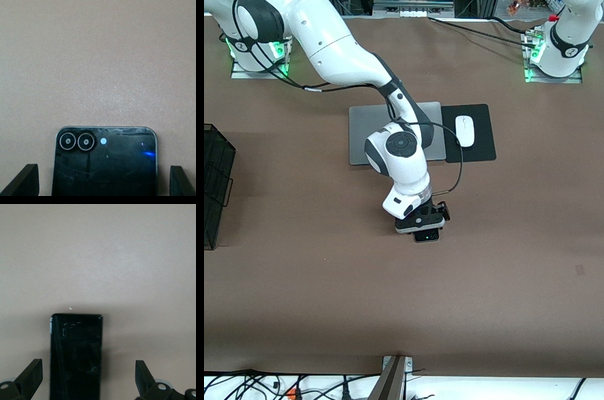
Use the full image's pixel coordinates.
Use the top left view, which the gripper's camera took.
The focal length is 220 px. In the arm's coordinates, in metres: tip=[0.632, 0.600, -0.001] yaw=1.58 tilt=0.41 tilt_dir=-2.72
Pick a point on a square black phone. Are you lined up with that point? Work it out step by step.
Square black phone: at (105, 182)
Spot straight below the gripper: (106, 171)
Gap right in the picture ≈ 0.000 m
Gap up in the picture ≈ -0.006 m
Picture right, in the arm's axes = (cos(yaw), sin(yaw)) = (cos(1.58), sin(1.58)) = (-0.009, 1.000)
Picture up, in the arm's axes = (-sin(yaw), cos(yaw)) = (-1.000, -0.009)
Move = gap right × picture right + gap up × picture up = 0.000 × (-0.009, 1.000) + (-0.006) × (-1.000, -0.009) = (0.006, 0.000) m
Target = tip + move = (0.632, 0.600) + (0.006, 0.000) = (0.638, 0.600) m
Length of the move = √(0.006² + 0.000²) = 0.006 m
Lined up (within 0.02 m)? 0.006 < 0.02, so yes
